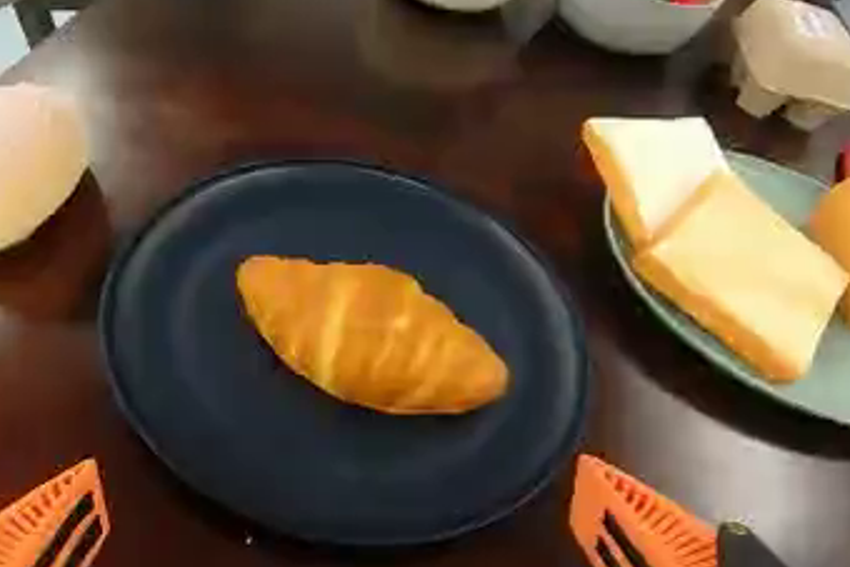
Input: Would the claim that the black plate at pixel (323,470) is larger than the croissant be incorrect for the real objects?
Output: no
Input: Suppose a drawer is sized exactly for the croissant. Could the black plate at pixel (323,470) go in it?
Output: no
